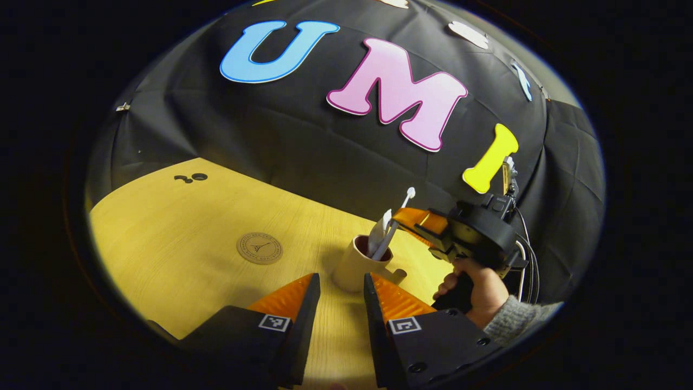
Depth reading at the surface at [247, 89]? 331 mm.
Report the depth value at the surface at [348, 180]. 521 mm.
in the picture how much farther away the surface at [305, 182] is than the surface at [300, 101] 162 mm.
How far back from the lens is the surface at [280, 275]? 255 mm.
Range to the surface at [226, 265]? 216 mm.
Tell me the distance from the viewpoint to the surface at [370, 99]. 375 mm.
In three-dimensional space, how far apart are the surface at [348, 180] and the surface at [300, 101]? 295 mm.
